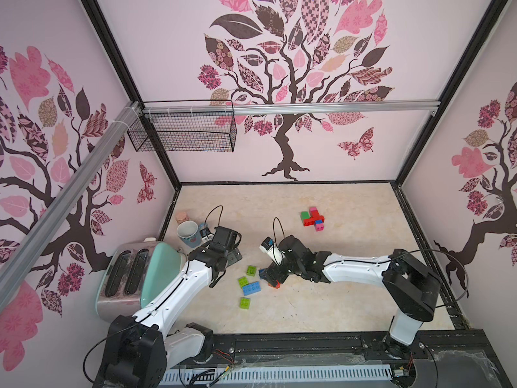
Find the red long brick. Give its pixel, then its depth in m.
(307, 222), 1.056 m
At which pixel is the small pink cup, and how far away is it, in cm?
(181, 217), 95.6 cm
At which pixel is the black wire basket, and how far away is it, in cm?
(153, 132), 100.0 cm
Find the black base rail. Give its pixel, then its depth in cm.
(249, 349), 76.5 cm
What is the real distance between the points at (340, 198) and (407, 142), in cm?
41.4
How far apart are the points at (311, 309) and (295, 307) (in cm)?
5.9
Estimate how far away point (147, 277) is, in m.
0.719
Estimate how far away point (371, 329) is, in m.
0.793
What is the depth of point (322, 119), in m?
1.019
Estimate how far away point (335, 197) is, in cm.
117.2
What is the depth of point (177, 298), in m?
0.475
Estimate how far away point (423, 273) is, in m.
0.491
